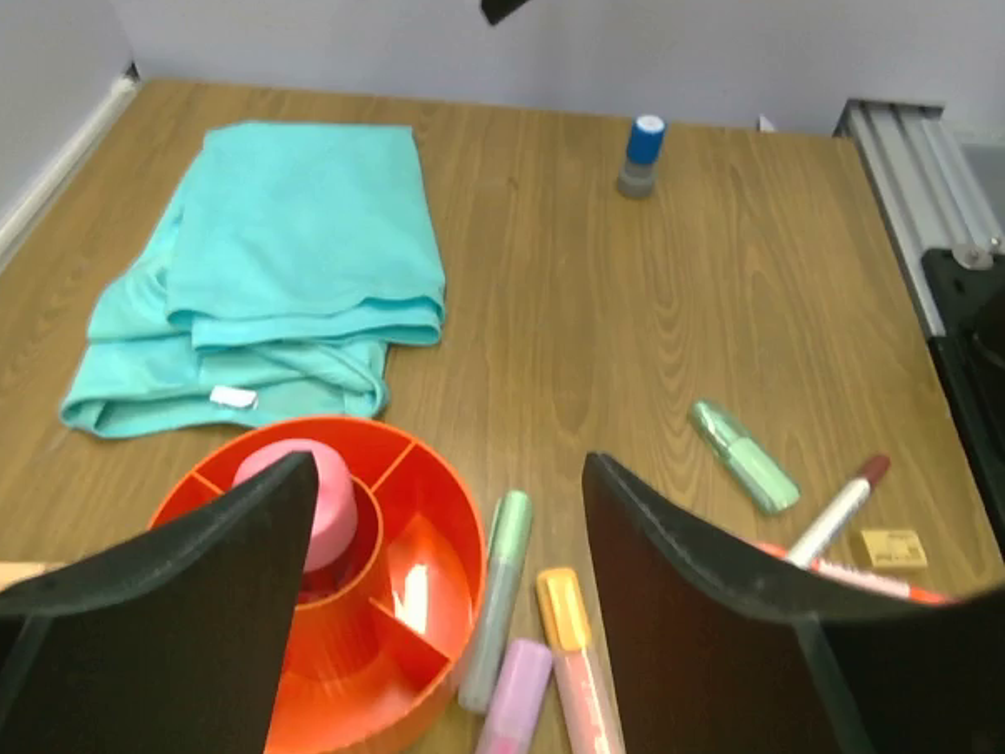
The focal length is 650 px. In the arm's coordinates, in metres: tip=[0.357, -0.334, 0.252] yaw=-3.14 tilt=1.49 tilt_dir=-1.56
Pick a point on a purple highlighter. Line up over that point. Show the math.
Purple highlighter: at (502, 748)
Spot straight below the gripper: (488, 671)
Gap right in the picture ≈ 0.007 m
Gap up in the picture ≈ -0.035 m
Picture right, in the arm's axes = (cos(yaw), sin(yaw)) = (cos(-3.14), sin(-3.14)) = (-1.000, -0.002)
Picture up, in the arm's axes = (-sin(yaw), cos(yaw)) = (0.002, -1.000)
Move = gap right × picture right + gap up × picture up = 0.007 × (-1.000, -0.002) + (-0.035) × (0.002, -1.000) = (-0.007, 0.035) m
Target = tip + move = (0.357, -0.334) + (-0.007, 0.035) = (0.350, -0.299) m
Distance to move = √((-0.007)² + 0.035²) = 0.036 m
Lined up already (within 0.02 m)? 0.036 ≥ 0.02, so no
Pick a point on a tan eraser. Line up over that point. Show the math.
Tan eraser: at (892, 547)
Spot straight below the gripper: (488, 671)
Gap right in the picture ≈ 0.232 m
Gap up in the picture ≈ 0.067 m
Picture right, in the arm's axes = (cos(yaw), sin(yaw)) = (cos(-3.14), sin(-3.14)) = (-1.000, -0.002)
Picture up, in the arm's axes = (-sin(yaw), cos(yaw)) = (0.002, -1.000)
Move = gap right × picture right + gap up × picture up = 0.232 × (-1.000, -0.002) + 0.067 × (0.002, -1.000) = (-0.232, -0.067) m
Target = tip + move = (0.357, -0.334) + (-0.232, -0.067) = (0.125, -0.401) m
Distance to move = √((-0.232)² + (-0.067)²) = 0.241 m
Lined up already (within 0.02 m)? 0.241 ≥ 0.02, so no
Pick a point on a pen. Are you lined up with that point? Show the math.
Pen: at (592, 723)
Spot straight below the gripper: (488, 671)
Gap right in the picture ≈ 0.050 m
Gap up in the picture ≈ -0.024 m
Picture right, in the arm's axes = (cos(yaw), sin(yaw)) = (cos(-3.14), sin(-3.14)) = (-1.000, -0.002)
Picture up, in the arm's axes = (-sin(yaw), cos(yaw)) = (0.002, -1.000)
Move = gap right × picture right + gap up × picture up = 0.050 × (-1.000, -0.002) + (-0.024) × (0.002, -1.000) = (-0.050, 0.024) m
Target = tip + move = (0.357, -0.334) + (-0.050, 0.024) = (0.307, -0.310) m
Distance to move = √((-0.050)² + 0.024²) = 0.055 m
Lined up (within 0.02 m)? 0.055 ≥ 0.02, so no
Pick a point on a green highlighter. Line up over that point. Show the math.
Green highlighter: at (774, 492)
Spot straight below the gripper: (488, 671)
Gap right in the picture ≈ 0.171 m
Gap up in the picture ≈ 0.101 m
Picture right, in the arm's axes = (cos(yaw), sin(yaw)) = (cos(-3.14), sin(-3.14)) = (-1.000, -0.002)
Picture up, in the arm's axes = (-sin(yaw), cos(yaw)) = (0.002, -1.000)
Move = gap right × picture right + gap up × picture up = 0.171 × (-1.000, -0.002) + 0.101 × (0.002, -1.000) = (-0.171, -0.101) m
Target = tip + move = (0.357, -0.334) + (-0.171, -0.101) = (0.186, -0.435) m
Distance to move = √((-0.171)² + (-0.101)²) = 0.199 m
Lined up already (within 0.02 m)? 0.199 ≥ 0.02, so no
